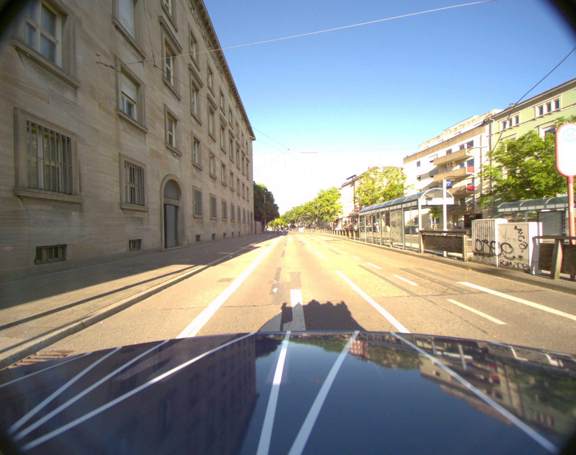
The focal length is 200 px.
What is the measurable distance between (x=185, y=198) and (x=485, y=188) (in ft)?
126

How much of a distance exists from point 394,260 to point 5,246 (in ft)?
42.1

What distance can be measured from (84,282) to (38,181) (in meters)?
3.42

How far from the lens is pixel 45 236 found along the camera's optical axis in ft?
20.2

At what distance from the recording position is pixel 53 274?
6349 mm

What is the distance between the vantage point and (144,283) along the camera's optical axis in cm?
599

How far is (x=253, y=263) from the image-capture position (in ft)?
31.6

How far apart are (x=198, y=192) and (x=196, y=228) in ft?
9.87

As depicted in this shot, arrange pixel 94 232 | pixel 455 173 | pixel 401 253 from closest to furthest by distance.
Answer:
pixel 94 232 → pixel 401 253 → pixel 455 173

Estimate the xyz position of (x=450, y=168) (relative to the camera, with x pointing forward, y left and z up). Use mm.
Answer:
(34544, -27520, 10504)

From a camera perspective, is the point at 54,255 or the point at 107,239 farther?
the point at 107,239

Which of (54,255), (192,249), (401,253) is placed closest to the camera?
(54,255)

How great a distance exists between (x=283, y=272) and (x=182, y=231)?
32.4 ft

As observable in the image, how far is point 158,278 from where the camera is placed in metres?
6.70

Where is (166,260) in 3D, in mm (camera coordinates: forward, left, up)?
(9816, 5963, -1478)

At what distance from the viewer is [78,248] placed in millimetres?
7097

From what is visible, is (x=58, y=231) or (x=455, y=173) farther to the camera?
(x=455, y=173)

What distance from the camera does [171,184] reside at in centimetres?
1313

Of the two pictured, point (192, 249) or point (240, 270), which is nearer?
point (240, 270)

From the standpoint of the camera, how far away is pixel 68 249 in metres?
6.81

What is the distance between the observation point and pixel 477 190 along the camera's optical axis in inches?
1173

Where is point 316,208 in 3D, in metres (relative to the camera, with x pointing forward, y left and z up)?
(71.36, -9.49, 7.44)

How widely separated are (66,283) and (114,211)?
3758 mm
